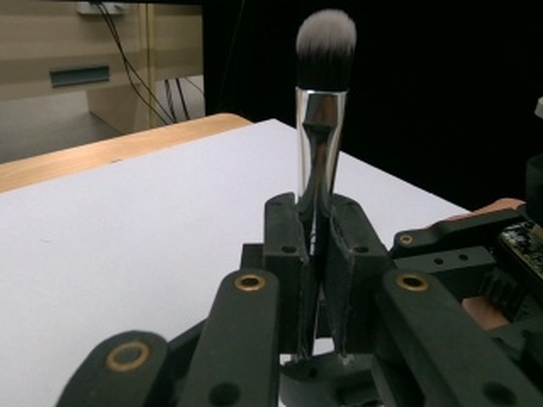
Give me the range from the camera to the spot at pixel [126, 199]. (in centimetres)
Depth: 36.7 cm.
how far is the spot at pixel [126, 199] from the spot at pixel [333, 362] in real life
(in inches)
Just about 12.5 in.
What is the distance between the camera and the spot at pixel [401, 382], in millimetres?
Roughly 68 mm.
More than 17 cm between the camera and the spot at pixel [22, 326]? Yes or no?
Yes
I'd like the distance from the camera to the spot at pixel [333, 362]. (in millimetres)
97 mm.
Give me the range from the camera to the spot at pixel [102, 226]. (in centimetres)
Estimated at 32.9 cm.
